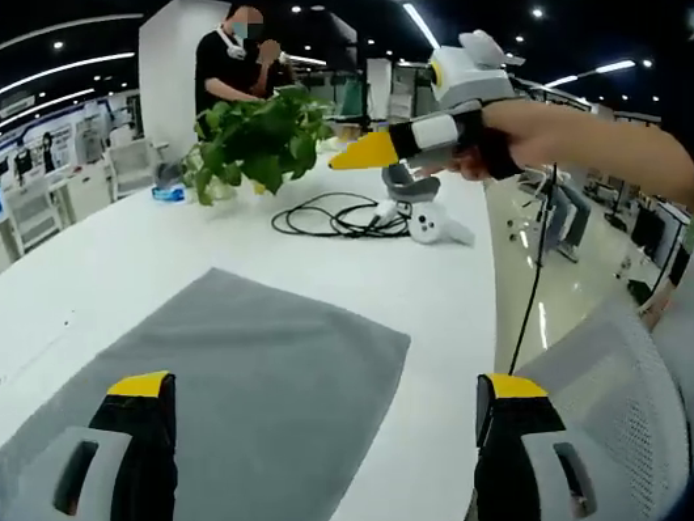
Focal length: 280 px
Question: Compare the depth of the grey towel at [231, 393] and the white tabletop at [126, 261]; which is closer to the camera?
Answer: grey towel

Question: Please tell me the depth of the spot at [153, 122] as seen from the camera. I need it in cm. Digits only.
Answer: 258.9

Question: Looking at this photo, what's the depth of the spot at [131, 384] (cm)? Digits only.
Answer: 7.8

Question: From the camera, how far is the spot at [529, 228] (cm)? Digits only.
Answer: 263.6

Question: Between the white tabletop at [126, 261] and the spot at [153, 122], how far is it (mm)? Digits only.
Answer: 3417

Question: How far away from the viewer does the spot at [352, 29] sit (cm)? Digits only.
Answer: 141.9

